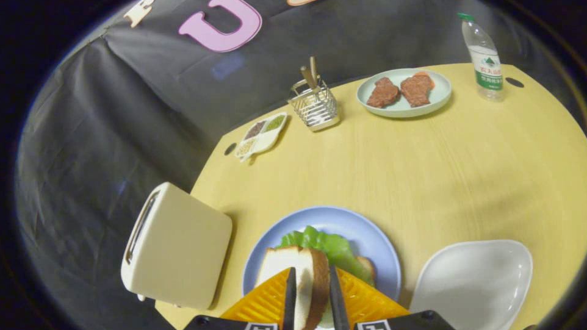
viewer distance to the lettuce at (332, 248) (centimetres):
19.1
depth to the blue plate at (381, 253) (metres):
0.180
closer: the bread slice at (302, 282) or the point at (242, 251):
bread slice at (302, 282)
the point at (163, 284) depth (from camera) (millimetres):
202
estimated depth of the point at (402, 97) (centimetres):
35.1
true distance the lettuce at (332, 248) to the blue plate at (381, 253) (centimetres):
5.5
